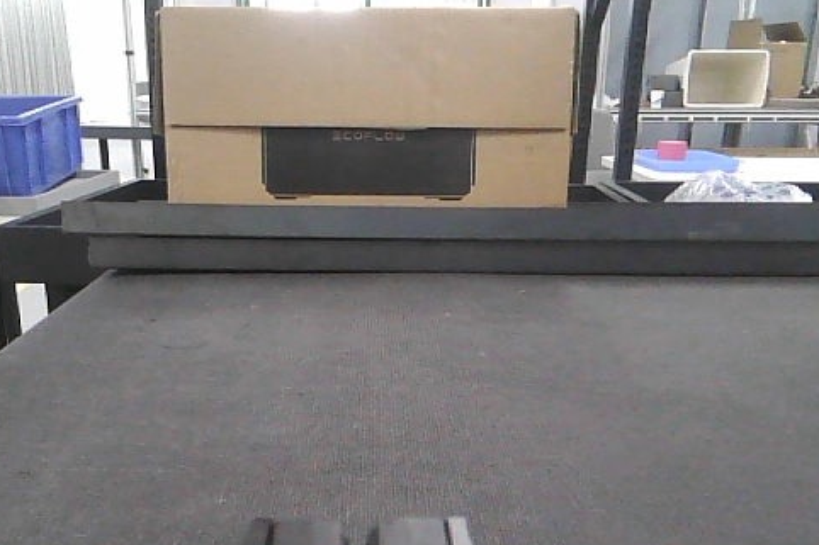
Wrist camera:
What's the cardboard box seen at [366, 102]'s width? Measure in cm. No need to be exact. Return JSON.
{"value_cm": 22}
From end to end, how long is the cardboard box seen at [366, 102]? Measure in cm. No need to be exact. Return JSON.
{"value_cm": 47}
